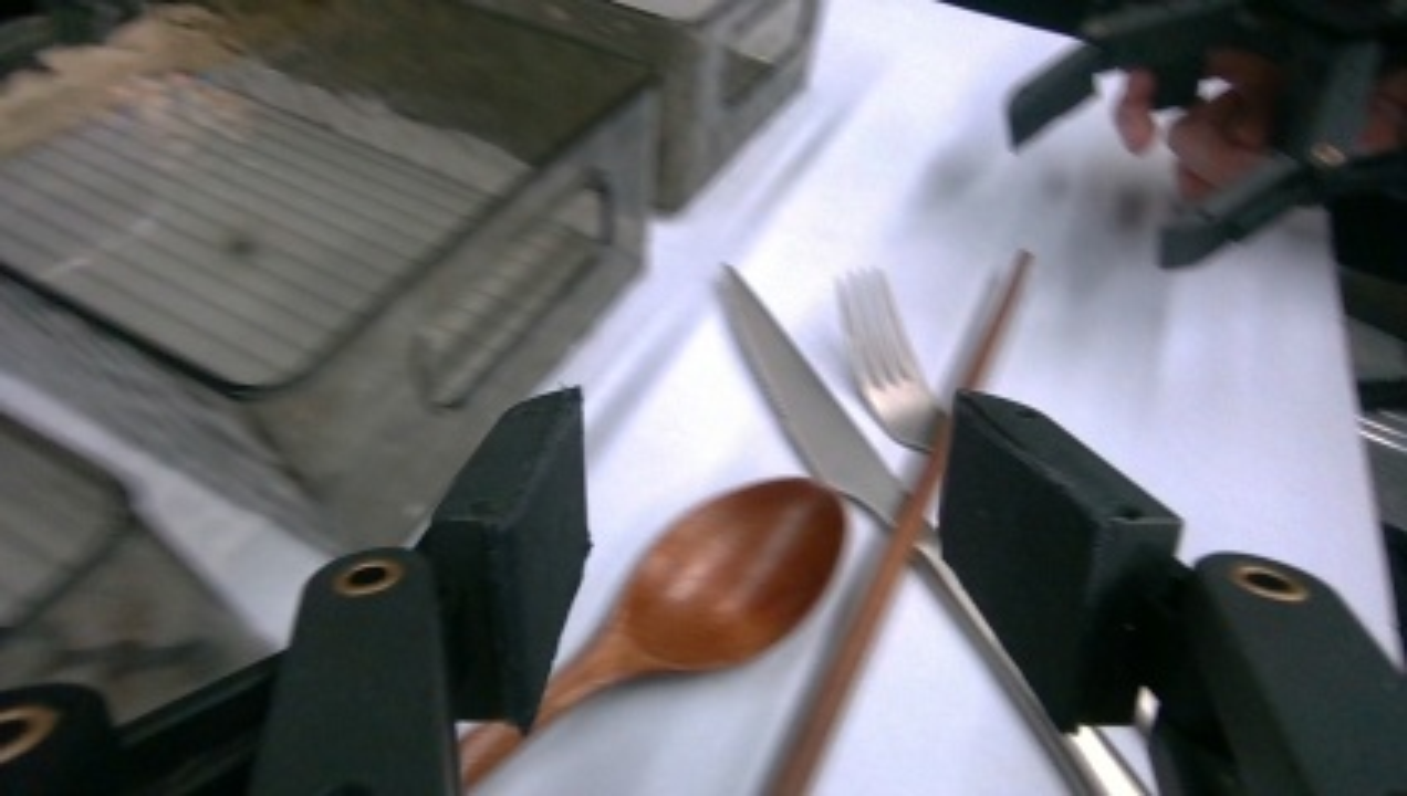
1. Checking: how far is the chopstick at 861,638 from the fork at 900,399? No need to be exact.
3 inches.
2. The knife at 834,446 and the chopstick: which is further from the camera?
The knife.
